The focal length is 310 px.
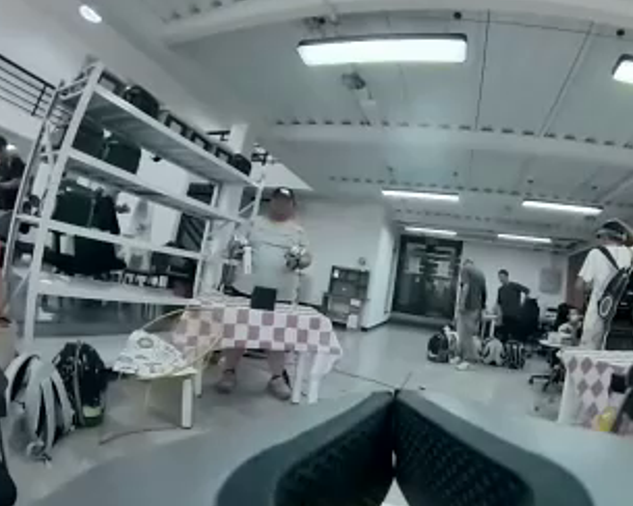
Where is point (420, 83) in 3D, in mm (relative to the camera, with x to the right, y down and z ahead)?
(911, -1584, 2545)

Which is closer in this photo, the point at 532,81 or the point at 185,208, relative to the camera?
the point at 532,81

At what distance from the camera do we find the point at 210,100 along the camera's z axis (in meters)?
3.315

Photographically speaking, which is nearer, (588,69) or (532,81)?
(588,69)

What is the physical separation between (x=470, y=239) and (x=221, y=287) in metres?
4.311

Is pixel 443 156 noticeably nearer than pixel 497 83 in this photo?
No

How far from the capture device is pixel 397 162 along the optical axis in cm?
437.1

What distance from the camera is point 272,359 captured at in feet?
8.372

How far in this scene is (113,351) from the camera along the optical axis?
210.1cm

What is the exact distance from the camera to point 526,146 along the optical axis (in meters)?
2.841

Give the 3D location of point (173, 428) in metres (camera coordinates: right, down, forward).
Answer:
(-0.851, 0.993, 1.666)

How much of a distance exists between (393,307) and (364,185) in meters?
2.502

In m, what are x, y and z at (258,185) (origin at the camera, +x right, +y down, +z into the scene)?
(-0.633, -0.714, 3.348)

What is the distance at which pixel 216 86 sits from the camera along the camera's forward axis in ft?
10.503

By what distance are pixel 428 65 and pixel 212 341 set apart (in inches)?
102.83

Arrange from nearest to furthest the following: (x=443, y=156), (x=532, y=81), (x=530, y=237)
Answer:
(x=532, y=81), (x=443, y=156), (x=530, y=237)

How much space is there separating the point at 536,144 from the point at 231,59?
335.6cm

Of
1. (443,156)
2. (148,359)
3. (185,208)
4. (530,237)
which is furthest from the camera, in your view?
(530,237)

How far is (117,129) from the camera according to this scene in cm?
229.5

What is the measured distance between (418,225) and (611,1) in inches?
175.20

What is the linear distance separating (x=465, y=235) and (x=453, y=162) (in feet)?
5.672

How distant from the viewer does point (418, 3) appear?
1.493 m

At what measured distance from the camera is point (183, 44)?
2.601 m
